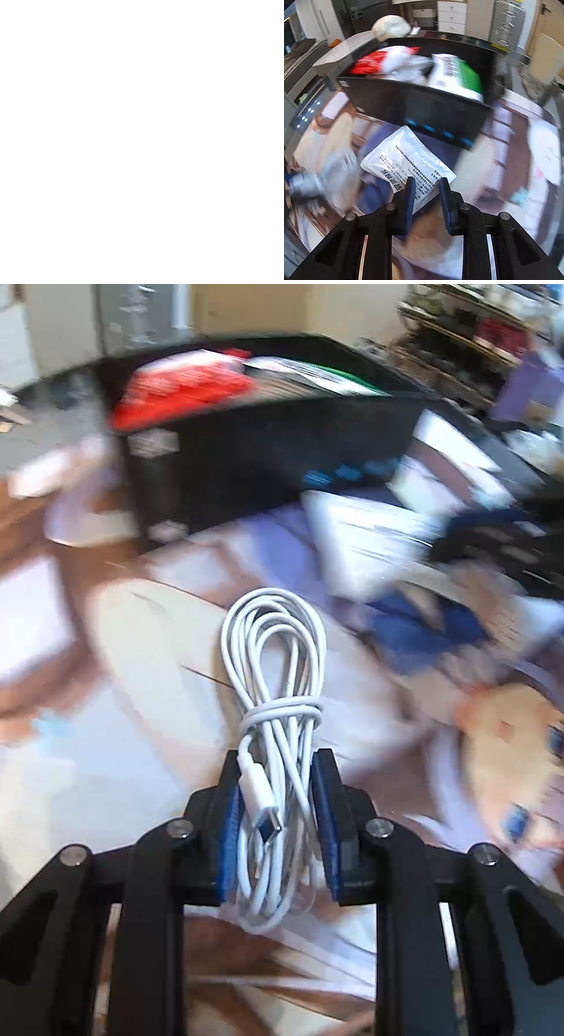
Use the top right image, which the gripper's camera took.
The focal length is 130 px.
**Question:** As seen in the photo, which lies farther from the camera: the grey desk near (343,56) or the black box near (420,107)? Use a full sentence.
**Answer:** Checking the grey desk near (343,56) against the black box near (420,107), the farther from the camera turns out to be the grey desk.

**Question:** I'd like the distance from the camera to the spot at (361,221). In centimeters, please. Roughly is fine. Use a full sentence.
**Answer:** In camera coordinates, the spot at (361,221) has a depth of 6cm.

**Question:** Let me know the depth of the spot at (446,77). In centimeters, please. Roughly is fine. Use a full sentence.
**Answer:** The spot at (446,77) appears at a camera distance of 12cm.

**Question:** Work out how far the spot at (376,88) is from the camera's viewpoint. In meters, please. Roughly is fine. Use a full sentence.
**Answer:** The range from the camera to the spot at (376,88) is 0.12m.

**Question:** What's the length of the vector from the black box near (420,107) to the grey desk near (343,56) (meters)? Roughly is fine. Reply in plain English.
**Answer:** Straight-line distance, the black box near (420,107) to the grey desk near (343,56): 0.84m.

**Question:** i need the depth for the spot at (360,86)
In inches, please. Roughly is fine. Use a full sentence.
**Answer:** The spot at (360,86) appears at a camera distance of 5in.

